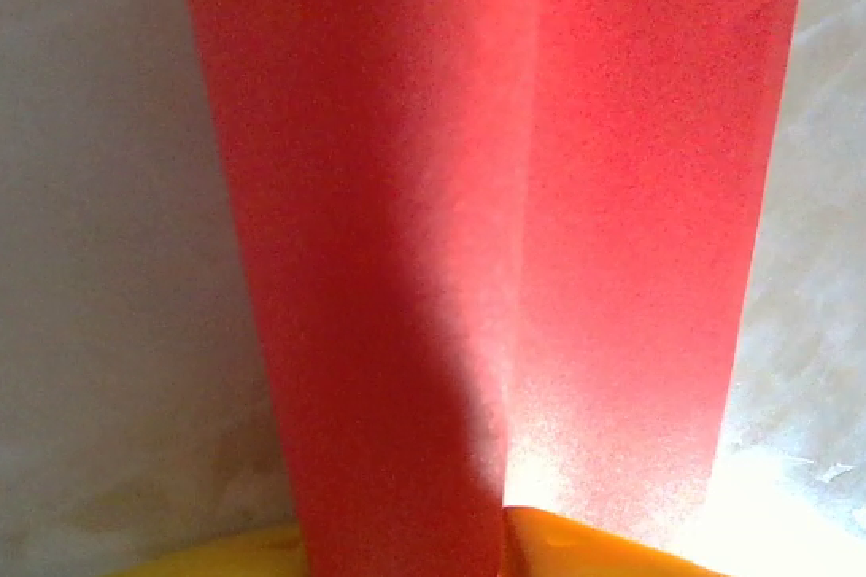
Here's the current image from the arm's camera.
Please report the up or down distance, in the wrist camera image, between the gripper's pointing line and the doubled paper at (394,239).
A: 0.051 metres down B: 0.051 metres up

B: 0.051 metres up

left/right distance from the fingertips to the doubled paper at (394,239)

0.003 metres left

